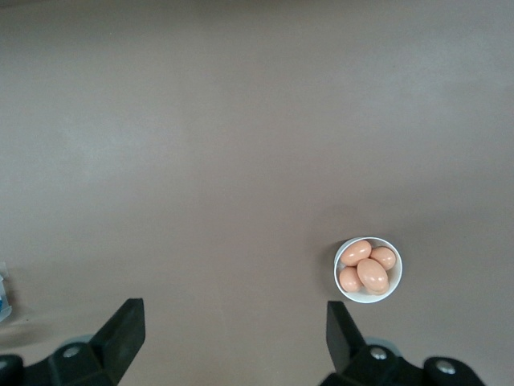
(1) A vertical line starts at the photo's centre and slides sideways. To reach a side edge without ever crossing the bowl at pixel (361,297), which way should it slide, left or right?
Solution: Left.
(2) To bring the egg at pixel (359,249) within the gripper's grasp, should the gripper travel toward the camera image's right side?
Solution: Yes.
